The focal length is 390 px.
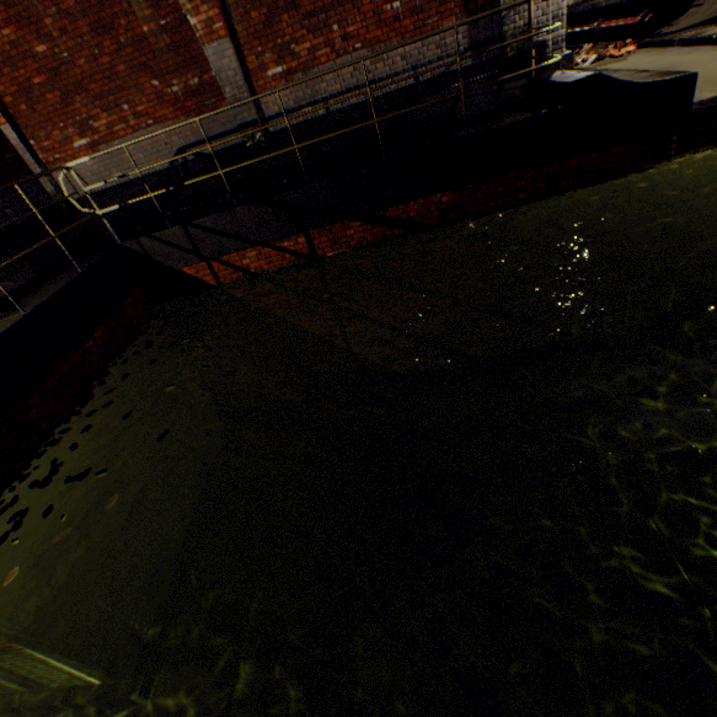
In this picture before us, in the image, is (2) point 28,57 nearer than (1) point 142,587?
No

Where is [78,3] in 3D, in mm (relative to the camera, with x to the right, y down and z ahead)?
(-4768, -6051, 6598)

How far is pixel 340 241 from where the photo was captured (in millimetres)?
6781

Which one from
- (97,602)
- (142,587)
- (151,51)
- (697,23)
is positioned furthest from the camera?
(697,23)

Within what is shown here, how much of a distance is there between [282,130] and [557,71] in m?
4.90

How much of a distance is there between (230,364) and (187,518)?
3.07 m

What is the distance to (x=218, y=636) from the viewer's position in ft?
19.5

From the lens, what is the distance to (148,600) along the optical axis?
19.2 ft

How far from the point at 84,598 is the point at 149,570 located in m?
1.11

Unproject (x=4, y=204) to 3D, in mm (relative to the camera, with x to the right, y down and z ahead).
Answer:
(-6623, -2886, 7318)

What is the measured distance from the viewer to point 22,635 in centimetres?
441

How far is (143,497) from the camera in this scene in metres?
6.17

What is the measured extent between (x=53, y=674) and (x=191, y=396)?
4.36 meters

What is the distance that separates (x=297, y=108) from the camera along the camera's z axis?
24.6ft

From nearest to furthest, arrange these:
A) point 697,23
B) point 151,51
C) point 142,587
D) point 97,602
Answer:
point 97,602
point 142,587
point 151,51
point 697,23

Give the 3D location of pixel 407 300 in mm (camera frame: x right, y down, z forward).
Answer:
(933, -1113, 7470)

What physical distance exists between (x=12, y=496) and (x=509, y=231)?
7.72 metres

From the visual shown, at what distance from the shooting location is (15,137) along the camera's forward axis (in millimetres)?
7654

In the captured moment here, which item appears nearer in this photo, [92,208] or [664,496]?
[664,496]

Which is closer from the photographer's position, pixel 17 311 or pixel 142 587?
pixel 17 311

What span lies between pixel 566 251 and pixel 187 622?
8581 millimetres

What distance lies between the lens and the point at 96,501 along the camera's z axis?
5.37 metres

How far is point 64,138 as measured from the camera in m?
7.84
